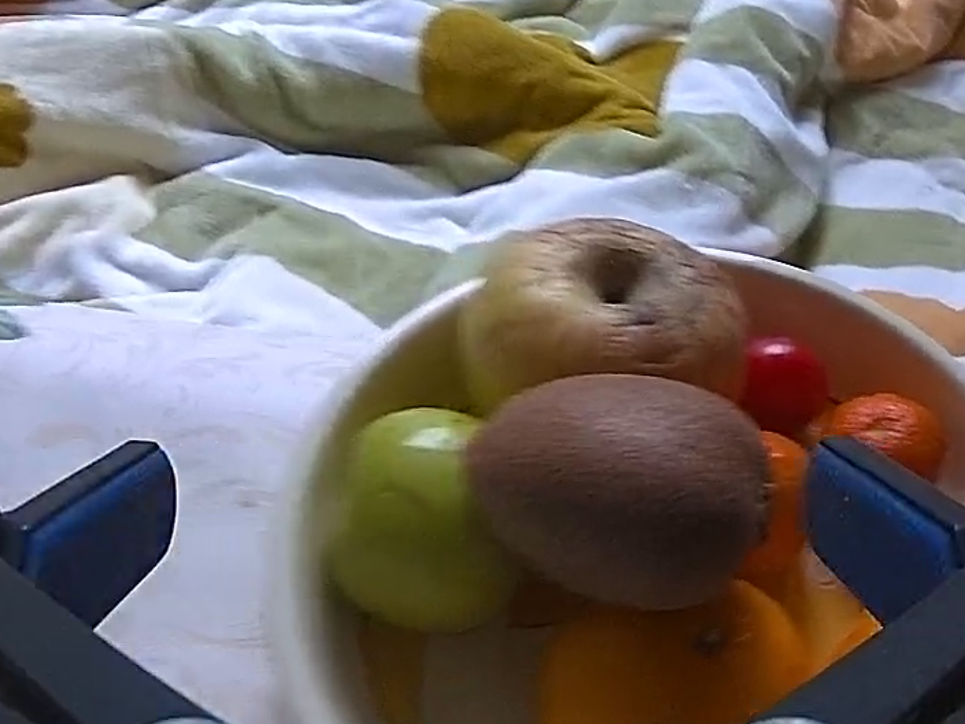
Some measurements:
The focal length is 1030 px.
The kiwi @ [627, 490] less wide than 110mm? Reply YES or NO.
YES.
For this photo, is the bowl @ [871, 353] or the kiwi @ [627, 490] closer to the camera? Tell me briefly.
The kiwi, by the look of it.
